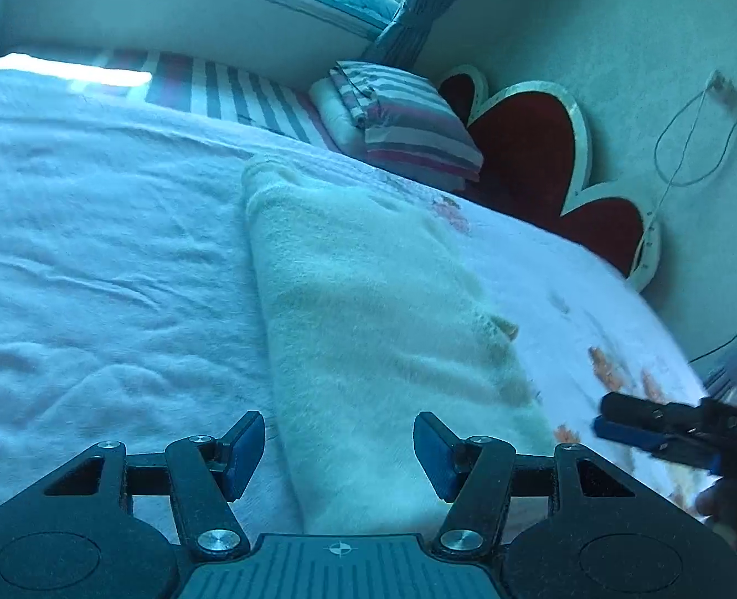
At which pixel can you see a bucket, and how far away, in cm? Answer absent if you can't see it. absent
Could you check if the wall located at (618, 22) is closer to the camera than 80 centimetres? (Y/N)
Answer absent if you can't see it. N.
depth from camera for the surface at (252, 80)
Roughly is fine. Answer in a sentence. Along the camera's viewing axis, the surface at (252, 80) is 163 centimetres out.
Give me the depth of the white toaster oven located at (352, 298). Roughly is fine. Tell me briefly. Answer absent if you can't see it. absent
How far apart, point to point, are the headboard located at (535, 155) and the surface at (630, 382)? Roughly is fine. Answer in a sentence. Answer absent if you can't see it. Measured point to point, the headboard located at (535, 155) and the surface at (630, 382) are 126 centimetres apart.
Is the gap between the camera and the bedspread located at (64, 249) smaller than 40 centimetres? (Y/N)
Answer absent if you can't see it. Y.
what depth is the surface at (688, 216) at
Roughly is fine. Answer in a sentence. The picture puts the surface at (688, 216) at a depth of 105 centimetres.
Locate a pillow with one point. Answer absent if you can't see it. (407, 122)
